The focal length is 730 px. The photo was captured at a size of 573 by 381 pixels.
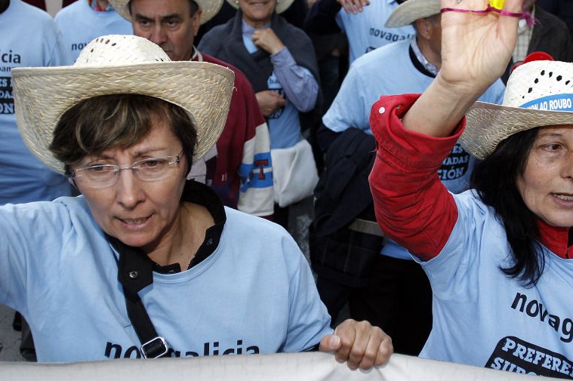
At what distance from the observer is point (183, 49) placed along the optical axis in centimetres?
344

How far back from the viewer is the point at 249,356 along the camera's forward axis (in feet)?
5.65

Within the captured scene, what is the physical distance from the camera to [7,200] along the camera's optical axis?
12.4ft

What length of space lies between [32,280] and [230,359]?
0.49 metres

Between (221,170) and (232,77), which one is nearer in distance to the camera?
(232,77)

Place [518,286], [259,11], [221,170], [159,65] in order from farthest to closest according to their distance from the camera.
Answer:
[259,11], [221,170], [518,286], [159,65]

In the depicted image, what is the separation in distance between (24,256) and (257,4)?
9.28 ft

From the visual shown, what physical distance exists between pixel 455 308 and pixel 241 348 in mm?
605

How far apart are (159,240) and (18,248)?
330 millimetres

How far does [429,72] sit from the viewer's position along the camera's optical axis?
328cm

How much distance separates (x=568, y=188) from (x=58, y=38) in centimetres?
285

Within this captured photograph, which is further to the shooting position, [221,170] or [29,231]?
[221,170]

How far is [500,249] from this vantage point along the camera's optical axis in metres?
1.99

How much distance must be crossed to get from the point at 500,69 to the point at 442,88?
0.42ft

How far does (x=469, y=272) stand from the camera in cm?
198

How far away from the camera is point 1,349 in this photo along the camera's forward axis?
4.10 meters

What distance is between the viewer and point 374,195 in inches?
71.1

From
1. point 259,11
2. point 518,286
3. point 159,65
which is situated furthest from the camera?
point 259,11

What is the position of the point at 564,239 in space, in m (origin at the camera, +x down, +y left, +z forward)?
(0.14, -0.79, 2.03)

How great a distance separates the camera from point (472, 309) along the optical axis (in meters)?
1.97

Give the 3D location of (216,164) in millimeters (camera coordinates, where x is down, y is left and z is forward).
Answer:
(-116, 314, 3291)

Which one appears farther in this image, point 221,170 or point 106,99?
point 221,170

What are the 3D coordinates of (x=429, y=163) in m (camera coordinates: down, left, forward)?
(-0.06, -0.33, 1.66)
